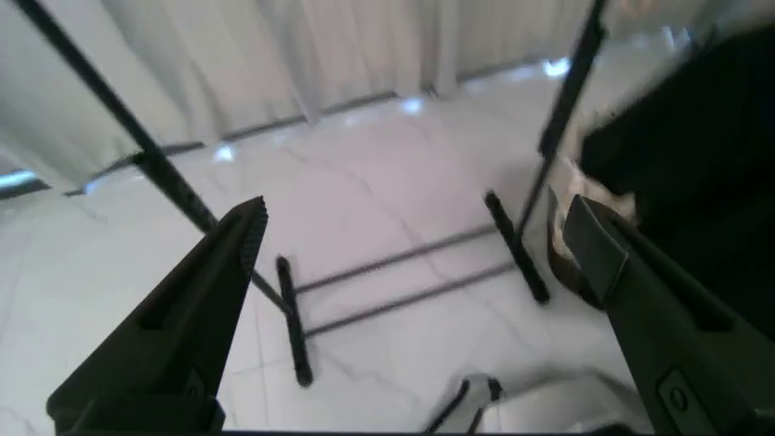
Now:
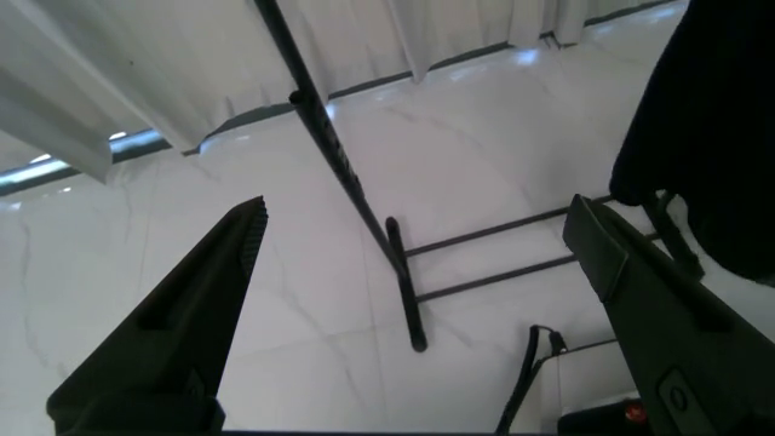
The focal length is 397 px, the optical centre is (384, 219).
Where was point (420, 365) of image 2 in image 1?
[306, 399]
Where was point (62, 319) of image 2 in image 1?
out of view
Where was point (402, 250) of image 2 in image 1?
[291, 287]
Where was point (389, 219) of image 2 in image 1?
[279, 259]
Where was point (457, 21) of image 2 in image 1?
[346, 72]
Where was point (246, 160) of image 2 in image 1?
[136, 200]
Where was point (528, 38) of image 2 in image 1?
[411, 88]
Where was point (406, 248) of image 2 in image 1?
[295, 286]
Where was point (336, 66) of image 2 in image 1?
[231, 109]
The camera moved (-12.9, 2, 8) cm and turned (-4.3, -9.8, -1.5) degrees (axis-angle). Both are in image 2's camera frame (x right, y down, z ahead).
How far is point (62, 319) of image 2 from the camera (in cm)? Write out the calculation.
Match in image 1: out of view, so can't triangulate
Estimated depth ~ 132.5 cm
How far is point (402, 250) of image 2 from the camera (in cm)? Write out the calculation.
Match in image 1: (291, 287)
Lens distortion: small
Without the rotation = (291, 287) rotated by (4.3, 9.8, 1.5) degrees = (360, 254)
Parallax in x = 360 - 402 = -42 px
Pixels from centre = 360 - 384 = -24 px
Depth = (focal length * move right - pixels from centre * move ahead) / parallax = (397 * (-12.9) - (-24) * 8) / (-42) = (-5121.3 - (-192)) / (-42) = -4929.3 / (-42) = 117.4 cm
